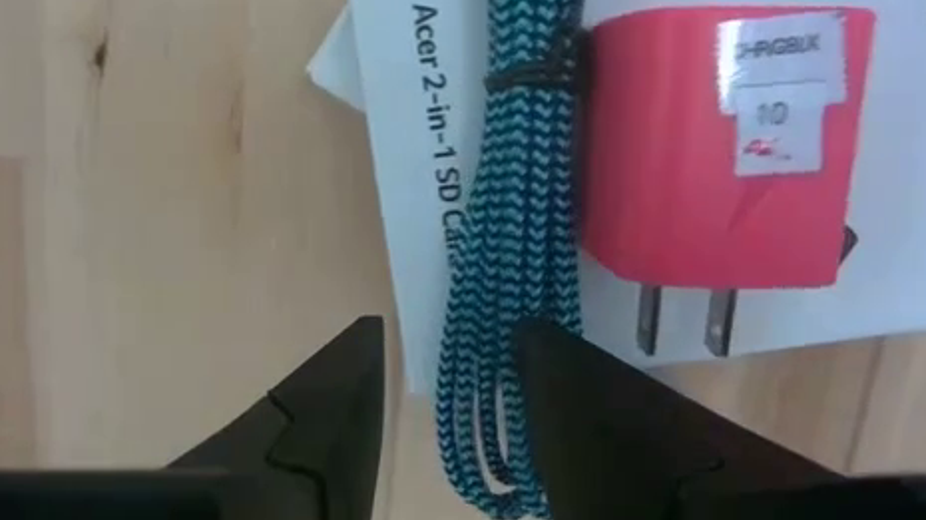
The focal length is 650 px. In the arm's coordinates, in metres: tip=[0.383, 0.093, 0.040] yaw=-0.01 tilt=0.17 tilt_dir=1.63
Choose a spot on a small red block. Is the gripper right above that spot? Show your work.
Small red block: pixel (723, 142)
Spot straight below the gripper: (453, 321)
Error right in the image ≈ 0.033 m
Error up in the image ≈ 0.034 m
Image right, in the arm's axes = (cos(yaw), sin(yaw)) = (cos(-0.01), sin(-0.01)) = (1.000, -0.010)
Image up, in the arm's axes = (-sin(yaw), cos(yaw)) = (0.010, 1.000)
Move = error right · image right + error up · image up = 0.033 · (1.000, -0.010) + 0.034 · (0.010, 1.000) = (0.033, 0.034) m
Target = tip + move = (0.383, 0.093) + (0.033, 0.034) = (0.416, 0.127) m
Distance to move = √(0.033² + 0.034²) = 0.047 m
Lined up (within 0.02 m)? 0.047 ≥ 0.02, so no
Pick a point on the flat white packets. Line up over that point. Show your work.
Flat white packets: pixel (925, 166)
Spot straight below the gripper: (453, 321)
Error right in the image ≈ 0.088 m
Error up in the image ≈ 0.028 m
Image right, in the arm's axes = (cos(yaw), sin(yaw)) = (cos(-0.01), sin(-0.01)) = (1.000, -0.010)
Image up, in the arm's axes = (-sin(yaw), cos(yaw)) = (0.010, 1.000)
Move = error right · image right + error up · image up = 0.088 · (1.000, -0.010) + 0.028 · (0.010, 1.000) = (0.088, 0.027) m
Target = tip + move = (0.383, 0.093) + (0.088, 0.027) = (0.471, 0.120) m
Distance to move = √(0.088² + 0.027²) = 0.092 m
Lined up to begin with (within 0.02 m)? 0.092 ≥ 0.02, so no
